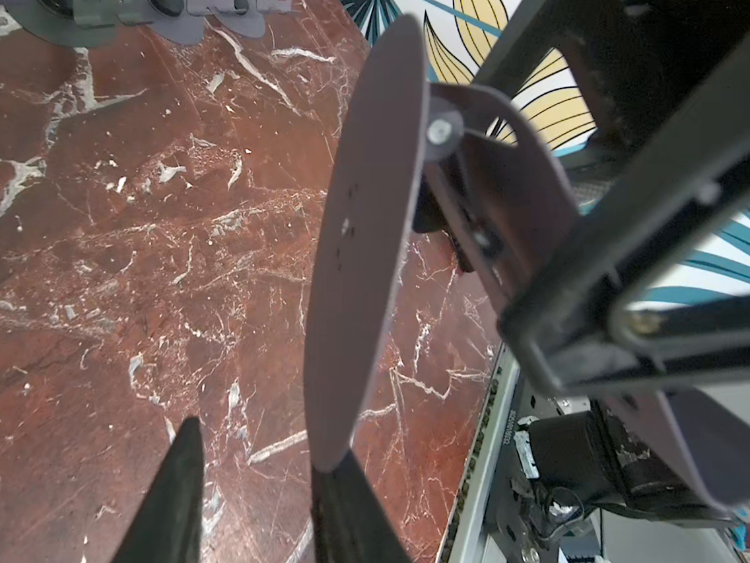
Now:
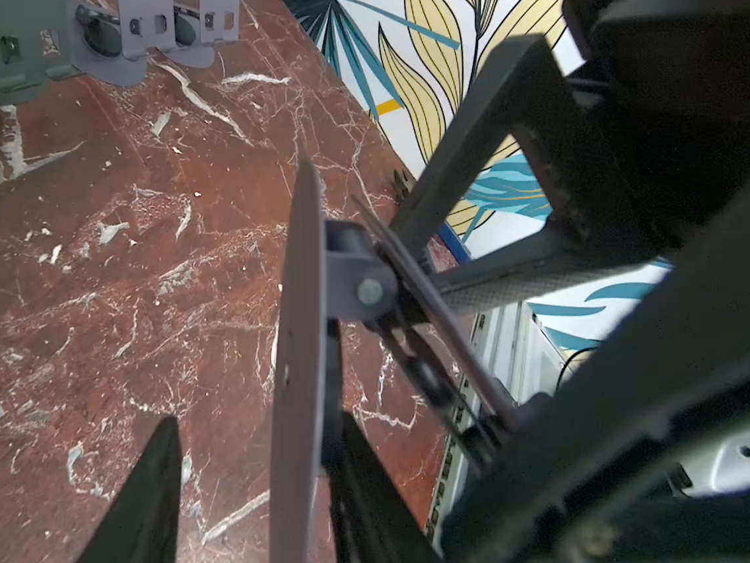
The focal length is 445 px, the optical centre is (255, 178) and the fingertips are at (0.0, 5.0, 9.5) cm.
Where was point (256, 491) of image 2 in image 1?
[297, 428]
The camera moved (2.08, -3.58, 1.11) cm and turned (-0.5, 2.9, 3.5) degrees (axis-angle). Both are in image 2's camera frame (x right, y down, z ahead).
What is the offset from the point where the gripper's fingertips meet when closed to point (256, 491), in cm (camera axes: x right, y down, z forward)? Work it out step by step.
In image 1: (297, 428)
Lens distortion: small
Corrected for the turn = (297, 428) rotated by (0.5, -2.9, -3.5) degrees = (289, 420)
Shift in y = 420 - 491 = -71 px
Pixels from centre = 420 - 178 = 242 px
Depth = (focal length * move down - pixels from centre * move ahead) / shift = (445 * (-3.58) - 242 * 1.11) / (-71) = (-1593.1 - 268.62) / (-71) = -1861.72 / (-71) = 26.2 cm
Right of the camera ≈ 0.1 cm
Down from the camera ≈ 17.3 cm
Offset = (right, down, depth) - fingertips = (0.1, 17.3, 26.2) - (0.0, 5.0, 9.5) = (0.1, 12.3, 16.7) cm
Between the fingers? no
